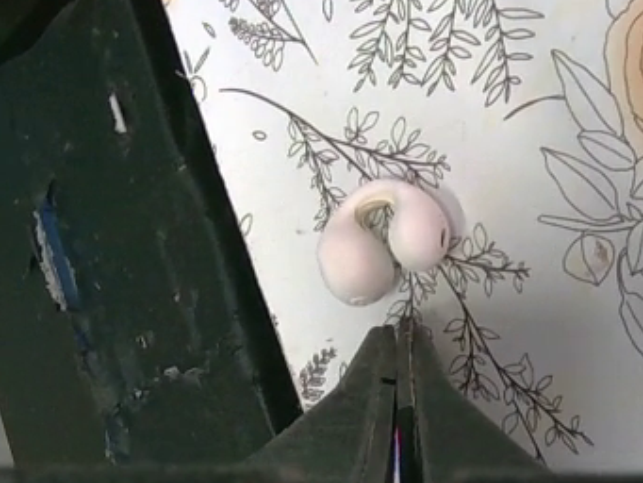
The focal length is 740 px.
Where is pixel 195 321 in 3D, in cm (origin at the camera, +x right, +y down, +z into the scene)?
(-3.3, 2.1, 20.2)

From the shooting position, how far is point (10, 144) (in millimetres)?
244

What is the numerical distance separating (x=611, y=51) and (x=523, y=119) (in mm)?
20

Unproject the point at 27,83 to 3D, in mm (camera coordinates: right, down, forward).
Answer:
(-89, -48, 238)

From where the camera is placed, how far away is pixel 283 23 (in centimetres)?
16.8

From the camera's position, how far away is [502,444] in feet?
0.280

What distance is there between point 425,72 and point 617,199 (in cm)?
4.6

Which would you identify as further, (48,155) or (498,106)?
(48,155)

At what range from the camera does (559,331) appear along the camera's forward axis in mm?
132

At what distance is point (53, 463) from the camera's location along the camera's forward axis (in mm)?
242

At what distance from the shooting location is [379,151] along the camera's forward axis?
15.4 centimetres

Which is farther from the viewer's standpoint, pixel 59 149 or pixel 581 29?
pixel 59 149

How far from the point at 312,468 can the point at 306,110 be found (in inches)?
3.99

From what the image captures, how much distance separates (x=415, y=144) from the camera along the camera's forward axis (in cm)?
14.9

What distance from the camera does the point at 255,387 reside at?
190 millimetres

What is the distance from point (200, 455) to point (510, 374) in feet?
0.322

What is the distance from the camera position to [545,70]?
130 millimetres

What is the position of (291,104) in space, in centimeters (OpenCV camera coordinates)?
(-0.6, -3.1, 16.9)

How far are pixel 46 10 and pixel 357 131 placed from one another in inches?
4.64

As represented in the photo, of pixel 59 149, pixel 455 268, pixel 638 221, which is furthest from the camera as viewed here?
pixel 59 149

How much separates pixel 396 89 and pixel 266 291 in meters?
0.058

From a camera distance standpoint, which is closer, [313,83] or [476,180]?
[476,180]

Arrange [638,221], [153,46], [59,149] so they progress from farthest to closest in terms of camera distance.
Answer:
[59,149] > [153,46] > [638,221]
